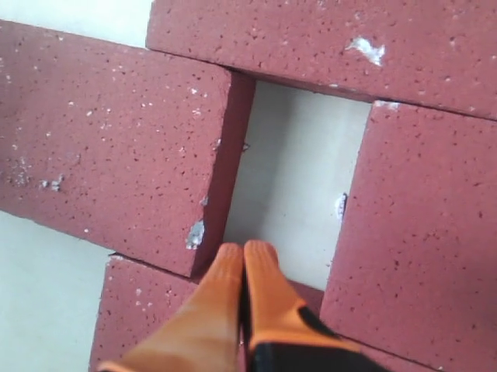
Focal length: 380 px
- To grab the red brick at [439, 61], do I steer left or right?
- Right.
- Distance from the jaw tips to the red brick at [439, 61] along the approach axis?
- 3.1 inches.
- Find how much the red brick at [439, 61] is above or below the end effector axis, per the wrist camera.
- Up: 2.2 inches.
